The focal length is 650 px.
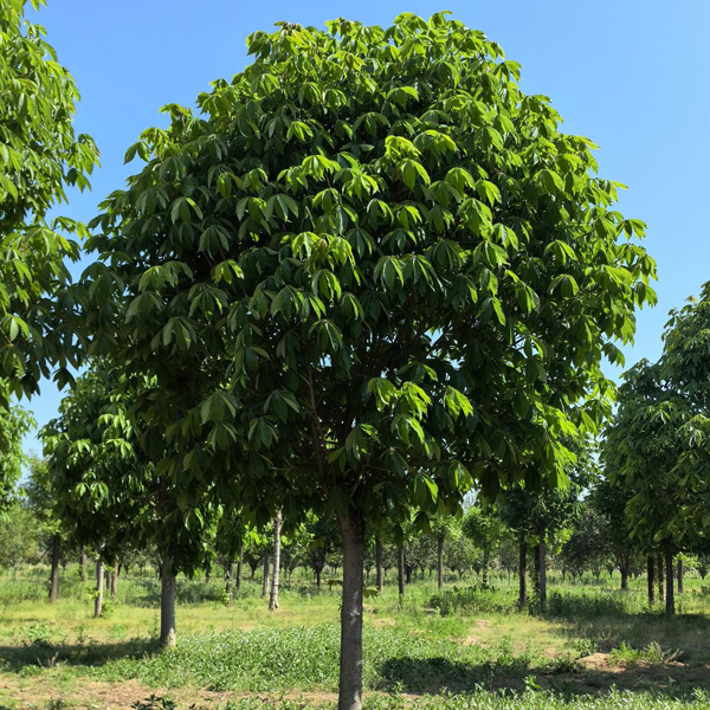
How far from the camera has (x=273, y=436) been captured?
598 cm

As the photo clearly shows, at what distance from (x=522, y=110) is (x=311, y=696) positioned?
10.3 metres

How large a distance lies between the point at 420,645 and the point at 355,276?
14114mm

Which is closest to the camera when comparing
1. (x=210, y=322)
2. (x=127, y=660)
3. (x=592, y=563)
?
(x=210, y=322)

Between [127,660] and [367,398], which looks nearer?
[367,398]

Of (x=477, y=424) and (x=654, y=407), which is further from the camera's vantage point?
(x=654, y=407)

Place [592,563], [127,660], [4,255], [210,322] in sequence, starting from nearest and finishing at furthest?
1. [4,255]
2. [210,322]
3. [127,660]
4. [592,563]

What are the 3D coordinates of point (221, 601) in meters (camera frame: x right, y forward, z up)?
(-6.61, 32.03, -12.25)

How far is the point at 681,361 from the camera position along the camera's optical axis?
15.5 meters

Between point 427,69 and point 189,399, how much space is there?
4.75 meters

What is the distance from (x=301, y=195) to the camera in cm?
693

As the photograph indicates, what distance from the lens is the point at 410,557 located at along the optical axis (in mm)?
71625

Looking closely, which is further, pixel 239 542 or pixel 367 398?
pixel 239 542

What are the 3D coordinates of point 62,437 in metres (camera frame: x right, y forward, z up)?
(-7.01, 15.45, -1.97)

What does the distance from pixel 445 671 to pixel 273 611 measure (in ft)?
50.0

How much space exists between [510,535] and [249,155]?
119ft

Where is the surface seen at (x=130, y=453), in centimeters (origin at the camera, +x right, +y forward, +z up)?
(-502, 1444, -221)

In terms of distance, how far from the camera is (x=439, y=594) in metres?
33.6

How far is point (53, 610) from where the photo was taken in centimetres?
2683

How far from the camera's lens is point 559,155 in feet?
22.7

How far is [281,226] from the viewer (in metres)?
7.02

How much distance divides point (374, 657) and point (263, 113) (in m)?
12.7

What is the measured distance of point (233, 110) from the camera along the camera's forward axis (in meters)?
7.36
